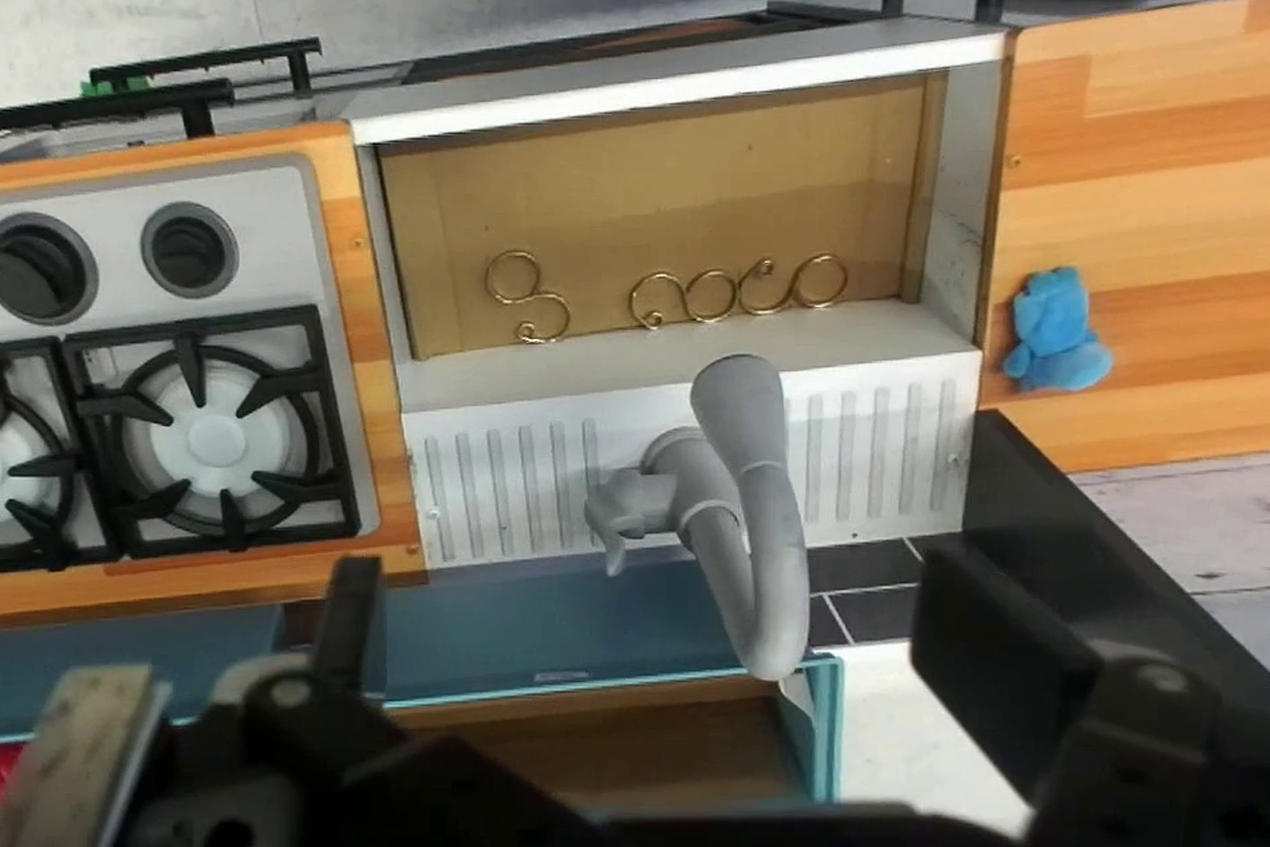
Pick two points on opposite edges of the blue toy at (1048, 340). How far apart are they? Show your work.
Actual size ≈ 6.2 cm
Opposite edges: (1026, 281), (1068, 391)
Size in the image = √((1068 - 1026)² + (391 - 281)²) = 118 px
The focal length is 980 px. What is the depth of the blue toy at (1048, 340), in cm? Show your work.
Depth = focal length × actual size / size in the image = 980 × 6.2 / 118 = 51.5 cm
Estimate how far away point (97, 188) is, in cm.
53.0
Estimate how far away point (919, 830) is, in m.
0.093
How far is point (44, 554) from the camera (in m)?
0.600
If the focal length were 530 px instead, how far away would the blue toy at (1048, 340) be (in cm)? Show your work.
Depth = focal length × actual size / size in the image = 530 × 6.2 / 118 = 27.8 cm
